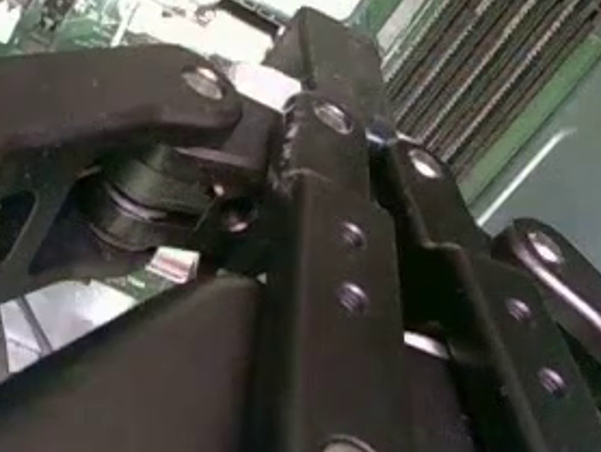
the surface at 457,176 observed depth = 0.262 m.
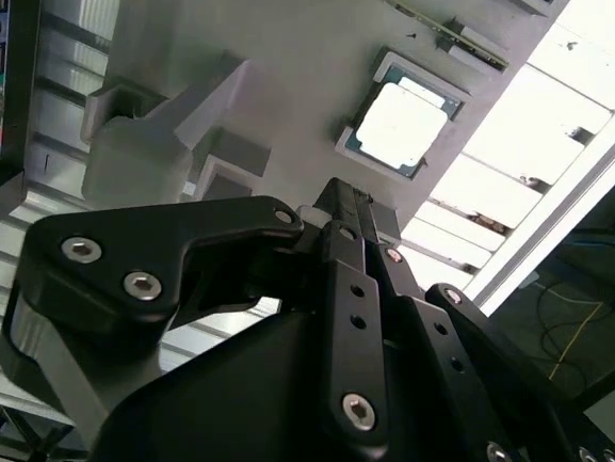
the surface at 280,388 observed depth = 0.072 m.
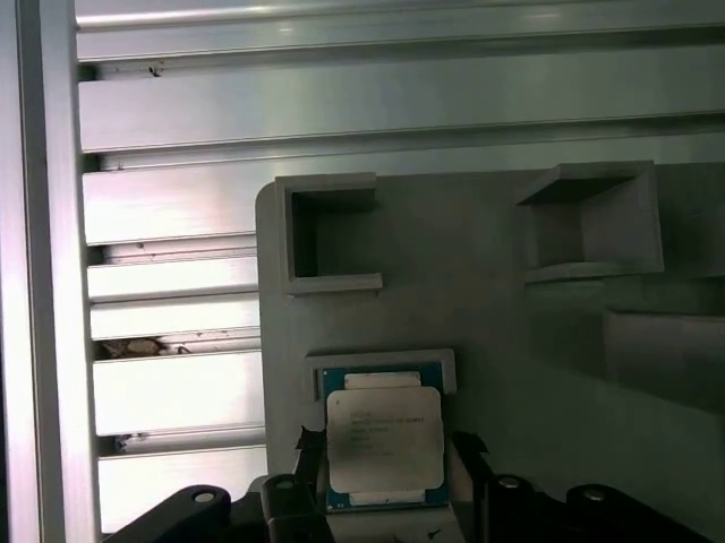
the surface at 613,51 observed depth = 0.196 m.
